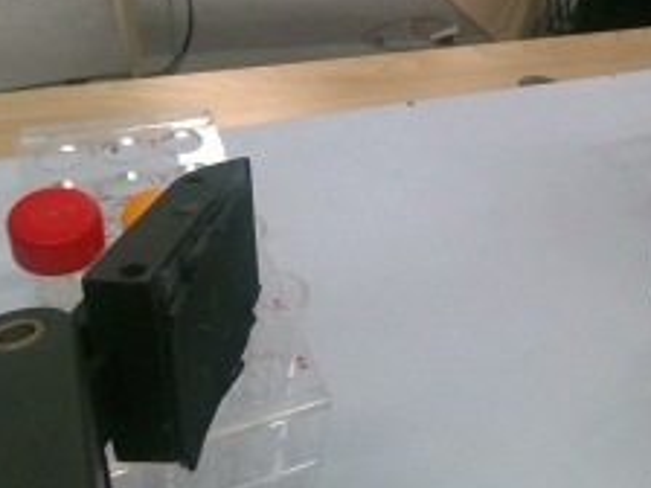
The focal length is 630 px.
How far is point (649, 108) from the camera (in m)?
0.507
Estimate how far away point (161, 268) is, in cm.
6.9
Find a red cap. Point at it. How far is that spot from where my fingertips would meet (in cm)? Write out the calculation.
Where the fingertips would meet: at (450, 202), depth ≈ 11.2 cm
Red cap: at (53, 225), depth ≈ 14.9 cm
Forward = object depth − fingertip depth = 14.9 − 11.2 = 3.7 cm
Right of the fingertips ≈ -9.0 cm
Down from the fingertips ≈ 0.6 cm
Distance = √(forward² + right² + down²) = √(3.7² + (-9.0)² + 0.6²) = 9.7 cm
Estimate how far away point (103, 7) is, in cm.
186.8
